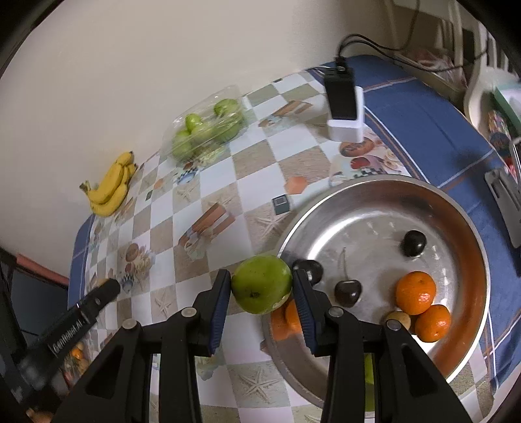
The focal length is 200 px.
Picture the camera frozen in place: which way must the silver plate at (374, 208) move to reach the horizontal centre of the image?

left

Given that the silver plate at (374, 208) won't move, must the green apple go left or right to reach it?

right

vertically in the picture, does the silver plate at (374, 208) go down or up to reach the green apple?

down

If the silver plate at (374, 208) stays put, does the green apple need a nudge closer to the camera or farther from the camera to meet it?

farther

Is the green apple under 7.3 centimeters wide? Answer yes or no.

yes

